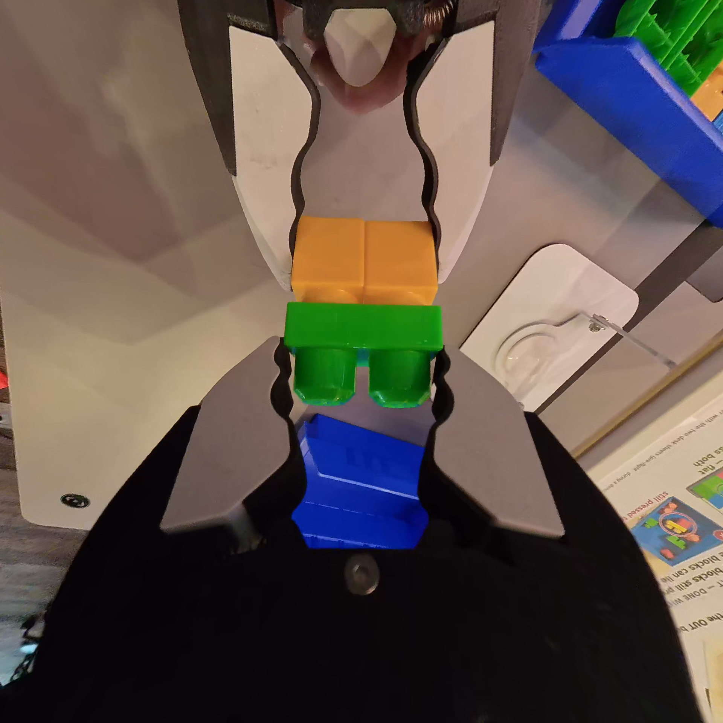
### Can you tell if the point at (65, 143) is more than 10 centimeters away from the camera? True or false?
true

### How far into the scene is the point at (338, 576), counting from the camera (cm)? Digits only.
5.0

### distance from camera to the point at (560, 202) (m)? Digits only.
0.280

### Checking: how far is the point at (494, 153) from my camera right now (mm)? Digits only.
117

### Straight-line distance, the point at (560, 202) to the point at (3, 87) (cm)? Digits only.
42.8

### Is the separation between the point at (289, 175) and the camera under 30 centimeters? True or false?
true

